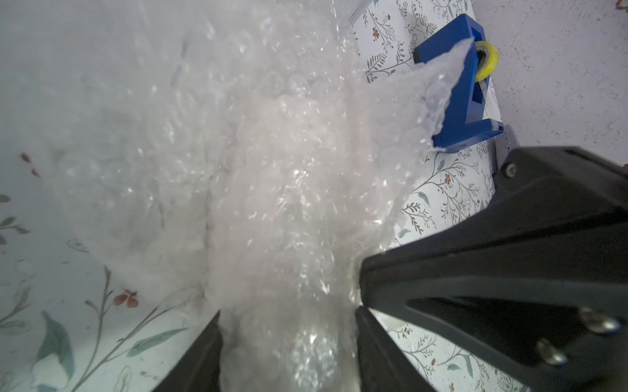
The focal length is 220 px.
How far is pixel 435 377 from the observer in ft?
0.76

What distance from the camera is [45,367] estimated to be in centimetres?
10.1

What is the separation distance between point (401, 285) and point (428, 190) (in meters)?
0.24

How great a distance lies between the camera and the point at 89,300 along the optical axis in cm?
11.1

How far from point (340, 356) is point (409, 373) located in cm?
2.3

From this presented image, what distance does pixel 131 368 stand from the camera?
11.5cm

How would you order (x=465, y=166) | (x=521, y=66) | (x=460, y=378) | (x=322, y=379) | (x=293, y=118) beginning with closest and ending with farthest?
(x=322, y=379), (x=293, y=118), (x=460, y=378), (x=465, y=166), (x=521, y=66)

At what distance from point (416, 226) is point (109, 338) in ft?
0.92

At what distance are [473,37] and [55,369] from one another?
1.562ft

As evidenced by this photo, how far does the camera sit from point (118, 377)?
112 mm

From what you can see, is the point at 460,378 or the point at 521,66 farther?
the point at 521,66

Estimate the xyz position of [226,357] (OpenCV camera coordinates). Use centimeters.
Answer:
(-2.4, 5.0, 7.2)

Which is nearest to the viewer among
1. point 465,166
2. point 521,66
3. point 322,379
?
point 322,379

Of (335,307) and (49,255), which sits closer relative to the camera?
(335,307)

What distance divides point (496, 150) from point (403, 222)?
0.30 meters

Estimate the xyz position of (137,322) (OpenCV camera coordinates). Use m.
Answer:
(-0.088, 0.065, 0.118)

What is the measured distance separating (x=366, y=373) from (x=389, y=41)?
0.32 m

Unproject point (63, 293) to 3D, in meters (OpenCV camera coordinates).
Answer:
(-0.116, 0.046, 0.107)

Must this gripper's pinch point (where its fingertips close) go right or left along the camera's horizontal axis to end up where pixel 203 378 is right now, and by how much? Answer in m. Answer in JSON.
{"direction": "left", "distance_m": 0.029}

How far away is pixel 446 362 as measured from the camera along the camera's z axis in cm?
24.6

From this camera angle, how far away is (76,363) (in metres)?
0.11

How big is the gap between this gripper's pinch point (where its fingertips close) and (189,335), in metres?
0.08

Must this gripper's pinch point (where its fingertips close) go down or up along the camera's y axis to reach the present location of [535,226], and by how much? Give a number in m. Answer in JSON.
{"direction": "up", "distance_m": 0.041}

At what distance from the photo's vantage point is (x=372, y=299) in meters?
0.09

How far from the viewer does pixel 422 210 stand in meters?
0.27

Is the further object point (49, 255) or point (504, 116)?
point (504, 116)

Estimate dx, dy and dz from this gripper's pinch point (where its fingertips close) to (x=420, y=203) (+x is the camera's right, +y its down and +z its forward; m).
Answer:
(0.148, -0.040, 0.176)
